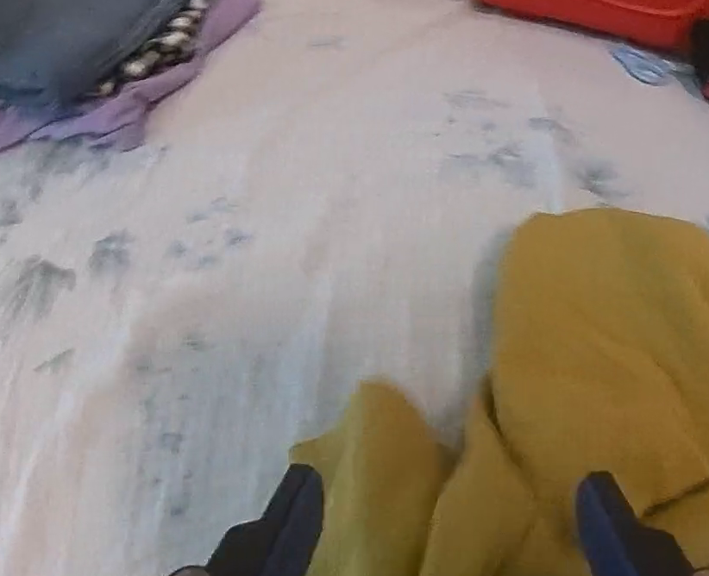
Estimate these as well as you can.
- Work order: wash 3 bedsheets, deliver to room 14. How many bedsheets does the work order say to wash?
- 3 bedsheets
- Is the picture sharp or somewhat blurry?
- Somewhat blurry
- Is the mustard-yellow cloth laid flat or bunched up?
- It is bunched up and creased.
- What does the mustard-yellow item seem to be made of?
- Soft fabric
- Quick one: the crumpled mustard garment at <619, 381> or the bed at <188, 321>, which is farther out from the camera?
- The bed
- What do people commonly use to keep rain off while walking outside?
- An umbrella
